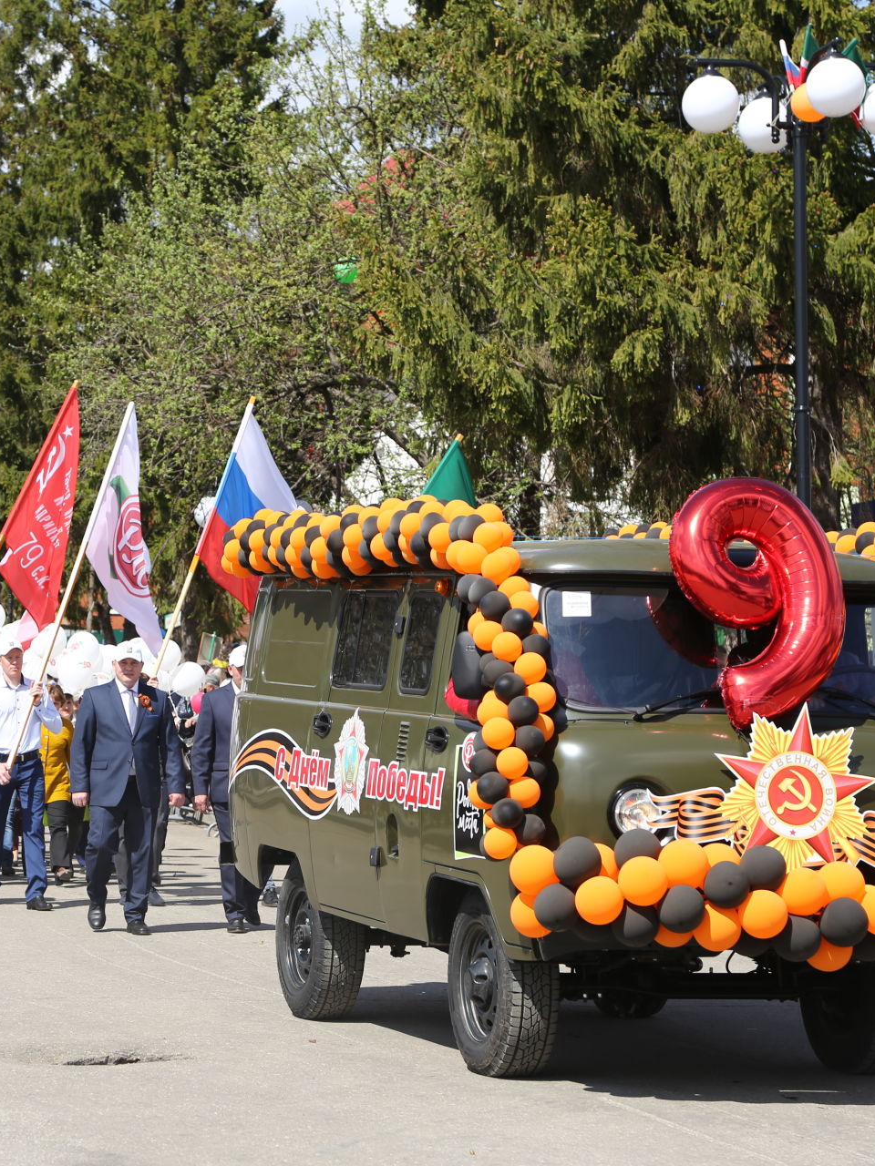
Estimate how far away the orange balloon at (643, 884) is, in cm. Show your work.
Edge pixels: (618, 882), (668, 882)
Real size ≈ 19.2 cm
Size in the image = 668 − 618 = 50 px
Focal length ≈ 2040 px
Distance = focal length × real size / size in the image = 2040 × 19.2 / 50 = 783.4 cm
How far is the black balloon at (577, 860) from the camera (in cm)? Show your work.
Edge pixels: (555, 874), (597, 847)
Real size ≈ 19.3 cm
Size in the image = √((597 − 555)² + (874 − 847)²) = 50 px
Distance = focal length × real size / size in the image = 2040 × 19.3 / 50 = 787.4 cm
